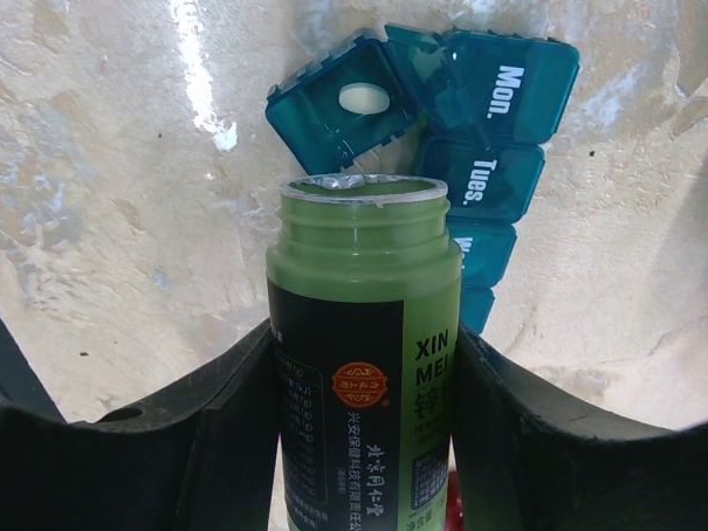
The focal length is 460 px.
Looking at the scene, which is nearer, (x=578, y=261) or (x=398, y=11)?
(x=398, y=11)

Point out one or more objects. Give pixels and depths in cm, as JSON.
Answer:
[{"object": "uncapped green bottle", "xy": [362, 253], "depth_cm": 9.5}, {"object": "bench", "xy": [105, 159], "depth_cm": 16.0}, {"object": "teal containers", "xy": [493, 172], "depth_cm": 14.3}]

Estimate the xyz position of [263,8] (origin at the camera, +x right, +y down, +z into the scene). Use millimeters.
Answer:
(-26, -75, 135)

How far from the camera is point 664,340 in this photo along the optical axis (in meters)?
0.232

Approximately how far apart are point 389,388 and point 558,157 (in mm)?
115

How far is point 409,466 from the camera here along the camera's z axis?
0.111 meters

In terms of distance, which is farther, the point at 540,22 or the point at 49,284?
the point at 49,284

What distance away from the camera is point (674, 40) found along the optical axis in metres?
0.145

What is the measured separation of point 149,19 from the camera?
0.135 meters

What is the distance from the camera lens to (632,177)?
0.174 meters

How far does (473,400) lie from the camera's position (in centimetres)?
10.5

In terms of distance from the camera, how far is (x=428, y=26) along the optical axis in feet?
0.457

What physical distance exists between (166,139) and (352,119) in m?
0.066

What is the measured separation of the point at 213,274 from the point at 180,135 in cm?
5.9

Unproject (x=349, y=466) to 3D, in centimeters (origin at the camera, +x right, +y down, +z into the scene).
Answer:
(-0.1, 4.8, 10.9)

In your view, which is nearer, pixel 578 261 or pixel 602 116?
pixel 602 116

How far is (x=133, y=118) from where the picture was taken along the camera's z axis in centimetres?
15.2

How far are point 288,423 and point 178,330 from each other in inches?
4.37
